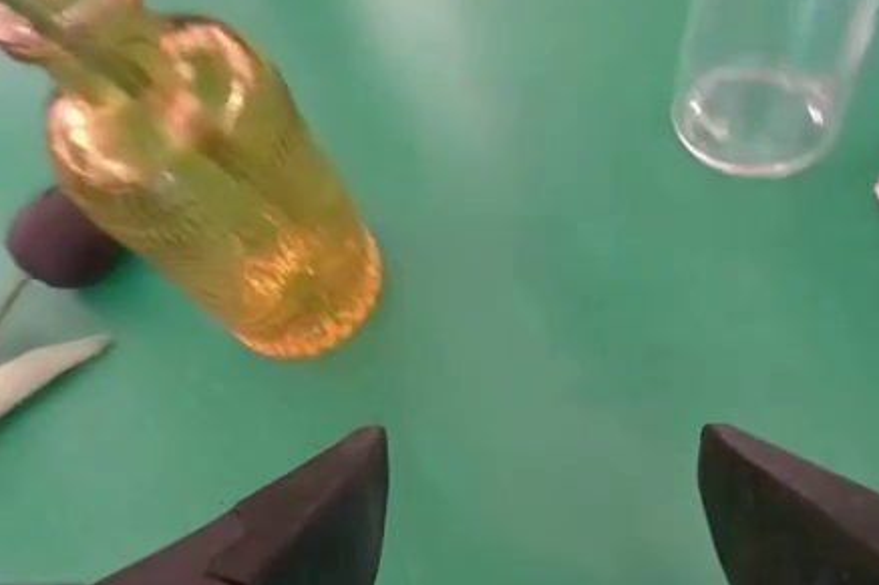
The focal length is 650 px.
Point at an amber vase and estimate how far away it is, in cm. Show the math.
Location: (220, 183)
Edge pixels: (102, 230), (269, 62)
Apparent size = sqrt((269 - 102)^2 + (230 - 62)^2) = 237 px
True size: about 6.3 cm
Depth = focal length * true size / apparent size = 650 * 6.3 / 237 = 17.3 cm
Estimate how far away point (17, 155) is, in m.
0.327
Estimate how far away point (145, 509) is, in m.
0.228
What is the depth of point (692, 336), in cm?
21.7
